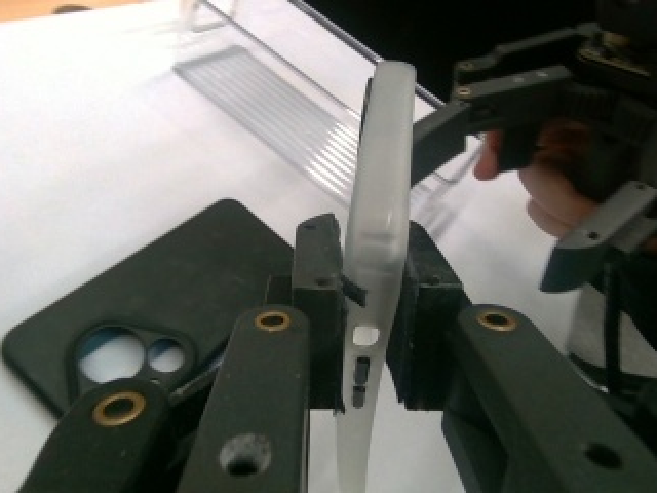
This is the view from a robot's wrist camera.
> I want the one farther from the camera, the point at [29, 356] or the point at [214, 196].
The point at [214, 196]
> I want the one farther from the camera, the point at [37, 214] or the point at [487, 70].
The point at [37, 214]
> I want the one farther from the camera, the point at [635, 25] or the point at [616, 290].
The point at [616, 290]
> Determine the distance from the point at [214, 196] to the point at [635, 25]. Round it. Spell it out.
Ten inches
> Could you estimate how far the point at [641, 54] is from the camera? Round it. Spell it out.
Seven inches
> Quick check: how far is the point at [616, 290] from the point at [641, 54]? Round it. Spell it out.
Six inches
